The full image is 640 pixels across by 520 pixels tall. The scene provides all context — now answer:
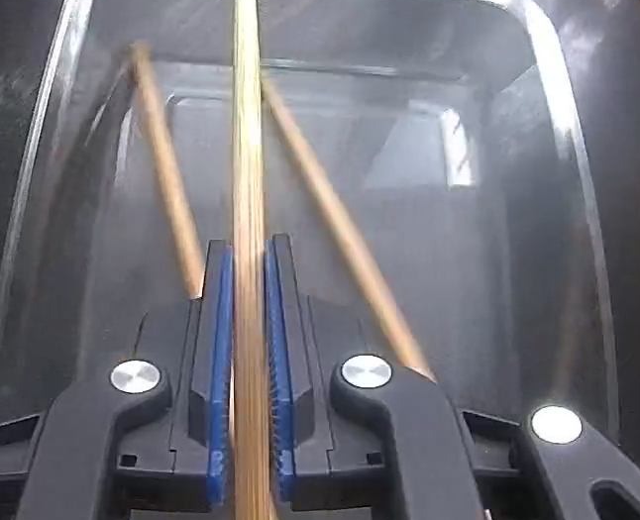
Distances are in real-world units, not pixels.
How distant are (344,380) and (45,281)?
14.1 centimetres

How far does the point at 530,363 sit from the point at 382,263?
0.077m

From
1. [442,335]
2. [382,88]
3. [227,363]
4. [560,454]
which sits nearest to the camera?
[560,454]

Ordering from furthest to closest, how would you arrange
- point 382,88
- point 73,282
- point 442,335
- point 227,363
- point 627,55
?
point 627,55 > point 382,88 > point 442,335 > point 73,282 > point 227,363

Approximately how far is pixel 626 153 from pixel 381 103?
13.6 cm

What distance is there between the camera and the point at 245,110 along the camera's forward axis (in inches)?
5.35

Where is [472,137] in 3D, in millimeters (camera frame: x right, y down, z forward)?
(70, -54, 270)

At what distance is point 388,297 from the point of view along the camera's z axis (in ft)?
0.779

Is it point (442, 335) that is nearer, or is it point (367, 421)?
point (367, 421)

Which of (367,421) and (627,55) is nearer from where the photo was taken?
(367,421)

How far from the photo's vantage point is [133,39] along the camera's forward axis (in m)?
0.239

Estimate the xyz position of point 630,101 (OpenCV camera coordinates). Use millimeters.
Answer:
(173, -76, 296)

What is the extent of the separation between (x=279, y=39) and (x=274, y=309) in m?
0.182

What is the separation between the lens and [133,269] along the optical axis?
0.735 ft

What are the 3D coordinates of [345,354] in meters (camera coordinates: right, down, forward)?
(0.004, 0.015, 0.095)

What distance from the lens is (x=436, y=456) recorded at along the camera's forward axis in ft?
0.241

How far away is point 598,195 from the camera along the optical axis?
275mm

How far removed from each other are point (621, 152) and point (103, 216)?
250 mm

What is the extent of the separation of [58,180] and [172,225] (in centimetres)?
5.0

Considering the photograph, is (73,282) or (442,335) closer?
(73,282)

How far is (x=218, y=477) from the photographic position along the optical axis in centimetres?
7.5

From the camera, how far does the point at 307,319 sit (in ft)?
0.337

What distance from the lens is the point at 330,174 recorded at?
0.252 m
